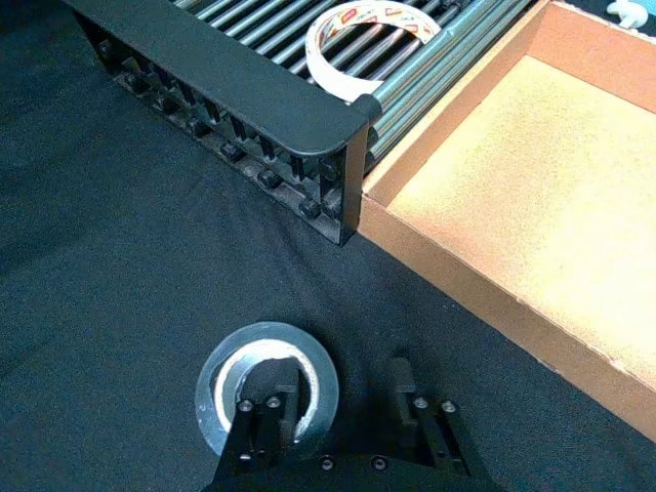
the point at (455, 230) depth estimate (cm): 22.2
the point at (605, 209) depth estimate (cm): 22.6
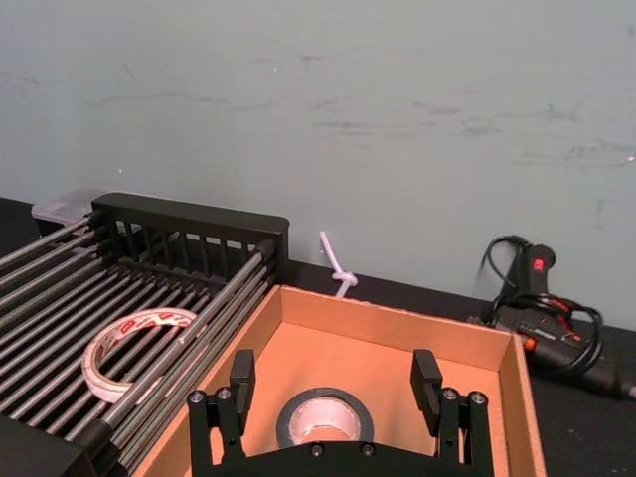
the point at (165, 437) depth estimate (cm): 21.6
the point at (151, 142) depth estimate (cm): 47.4
